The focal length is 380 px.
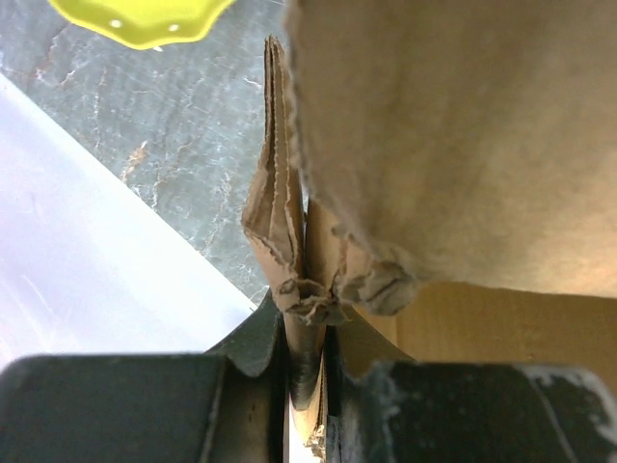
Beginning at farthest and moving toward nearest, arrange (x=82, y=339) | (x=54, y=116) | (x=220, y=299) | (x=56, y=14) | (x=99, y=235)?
1. (x=220, y=299)
2. (x=99, y=235)
3. (x=82, y=339)
4. (x=54, y=116)
5. (x=56, y=14)

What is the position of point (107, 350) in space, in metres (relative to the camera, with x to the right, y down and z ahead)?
(-0.222, 0.126, 0.401)

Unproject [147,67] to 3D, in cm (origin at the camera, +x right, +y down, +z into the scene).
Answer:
(-13.5, -13.4, 30.3)

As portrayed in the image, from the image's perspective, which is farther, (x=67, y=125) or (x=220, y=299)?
(x=220, y=299)

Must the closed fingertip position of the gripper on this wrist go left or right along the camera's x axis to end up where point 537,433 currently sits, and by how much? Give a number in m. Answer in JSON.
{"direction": "right", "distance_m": 0.019}

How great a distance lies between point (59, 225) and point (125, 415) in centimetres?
45.5

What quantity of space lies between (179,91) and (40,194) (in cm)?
21.4

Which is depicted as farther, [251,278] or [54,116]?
[251,278]

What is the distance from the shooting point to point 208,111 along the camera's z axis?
1.042 ft

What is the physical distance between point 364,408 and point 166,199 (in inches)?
15.94

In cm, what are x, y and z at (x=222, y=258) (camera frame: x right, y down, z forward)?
(-10.8, 3.0, 44.5)

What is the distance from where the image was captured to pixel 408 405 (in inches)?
1.22

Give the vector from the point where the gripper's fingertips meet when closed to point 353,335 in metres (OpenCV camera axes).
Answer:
(0.010, 0.004, -0.064)

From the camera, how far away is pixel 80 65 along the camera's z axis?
31.5 cm

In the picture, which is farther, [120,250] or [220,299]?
[220,299]

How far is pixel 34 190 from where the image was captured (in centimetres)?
39.5

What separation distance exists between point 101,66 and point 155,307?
27.4 centimetres

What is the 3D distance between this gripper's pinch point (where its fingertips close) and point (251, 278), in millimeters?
318

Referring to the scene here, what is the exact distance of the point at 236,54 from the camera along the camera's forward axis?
0.280 meters

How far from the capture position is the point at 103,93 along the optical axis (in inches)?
12.95

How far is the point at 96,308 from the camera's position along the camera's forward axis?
0.407 metres

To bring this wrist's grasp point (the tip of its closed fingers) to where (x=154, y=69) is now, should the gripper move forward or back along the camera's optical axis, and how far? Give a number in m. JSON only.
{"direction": "forward", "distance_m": 0.154}

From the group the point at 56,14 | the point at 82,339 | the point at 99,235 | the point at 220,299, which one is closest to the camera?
the point at 56,14

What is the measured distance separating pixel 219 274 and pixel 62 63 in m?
0.264

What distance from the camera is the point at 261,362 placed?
68 millimetres

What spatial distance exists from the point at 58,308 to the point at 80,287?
30mm

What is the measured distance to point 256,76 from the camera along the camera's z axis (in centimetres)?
28.8
